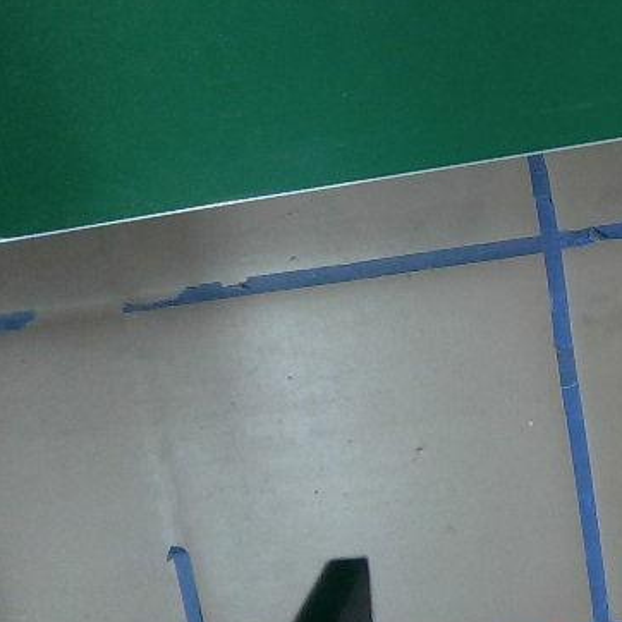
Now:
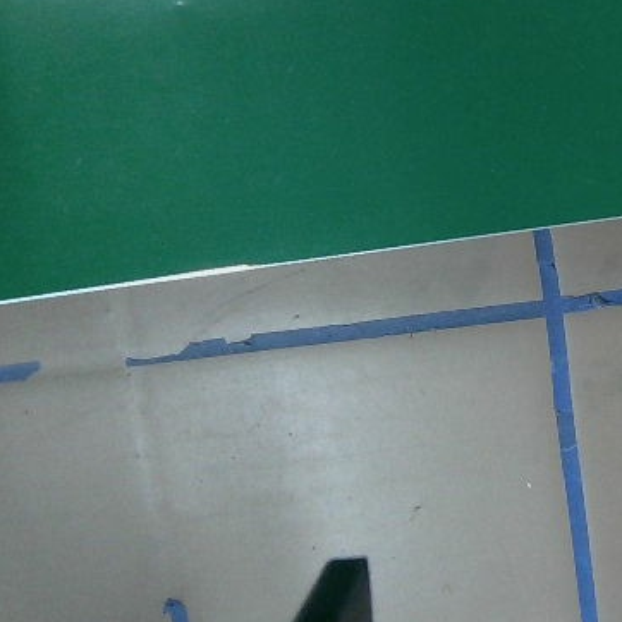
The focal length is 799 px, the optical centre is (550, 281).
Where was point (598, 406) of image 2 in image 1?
[598, 342]
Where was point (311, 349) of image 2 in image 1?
[308, 291]
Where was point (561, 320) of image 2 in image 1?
[559, 256]
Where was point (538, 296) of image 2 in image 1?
[535, 231]
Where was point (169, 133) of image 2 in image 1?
[156, 64]
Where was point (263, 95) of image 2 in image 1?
[250, 23]
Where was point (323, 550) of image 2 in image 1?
[326, 495]
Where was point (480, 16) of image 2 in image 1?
out of view
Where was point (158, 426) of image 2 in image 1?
[157, 372]
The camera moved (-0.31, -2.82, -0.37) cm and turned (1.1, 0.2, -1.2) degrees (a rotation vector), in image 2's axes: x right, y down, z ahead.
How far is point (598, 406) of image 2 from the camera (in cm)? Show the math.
In image 1: (598, 342)
Lens distortion: small
With the camera's turn undone = (598, 342) rotated by (-1.1, -0.2, 1.2) degrees = (594, 358)
Disparity in y = 358 - 406 = -48 px
Pixels from centre = 358 - 281 = 77 px
Depth = (focal length * move down - pixels from centre * move ahead) / disparity = (799 * (-2.82) - 77 * (-0.37)) / (-48) = (-2253.18 - (-28.49)) / (-48) = -2224.69 / (-48) = 46.3 cm
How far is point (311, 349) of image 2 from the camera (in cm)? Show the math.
In image 1: (308, 291)
Lens distortion: small
With the camera's turn undone = (308, 291) rotated by (-1.1, -0.2, 1.2) degrees = (305, 301)
Disparity in y = 301 - 349 = -48 px
Pixels from centre = 301 - 281 = 20 px
Depth = (focal length * move down - pixels from centre * move ahead) / disparity = (799 * (-2.82) - 20 * (-0.37)) / (-48) = (-2253.18 - (-7.4)) / (-48) = -2245.78 / (-48) = 46.8 cm
